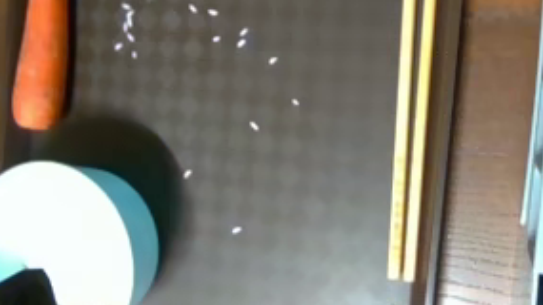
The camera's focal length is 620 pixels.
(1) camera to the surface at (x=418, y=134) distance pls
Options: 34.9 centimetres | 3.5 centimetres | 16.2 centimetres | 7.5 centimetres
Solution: 34.9 centimetres
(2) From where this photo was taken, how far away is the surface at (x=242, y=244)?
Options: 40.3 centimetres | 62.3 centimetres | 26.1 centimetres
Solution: 40.3 centimetres
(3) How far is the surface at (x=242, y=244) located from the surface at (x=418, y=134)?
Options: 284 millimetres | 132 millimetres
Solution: 132 millimetres
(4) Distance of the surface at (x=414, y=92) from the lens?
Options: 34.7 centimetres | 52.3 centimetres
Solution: 34.7 centimetres
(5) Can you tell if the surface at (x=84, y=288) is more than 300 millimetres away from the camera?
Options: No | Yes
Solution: Yes
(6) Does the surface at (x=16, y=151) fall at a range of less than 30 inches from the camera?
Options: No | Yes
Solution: Yes
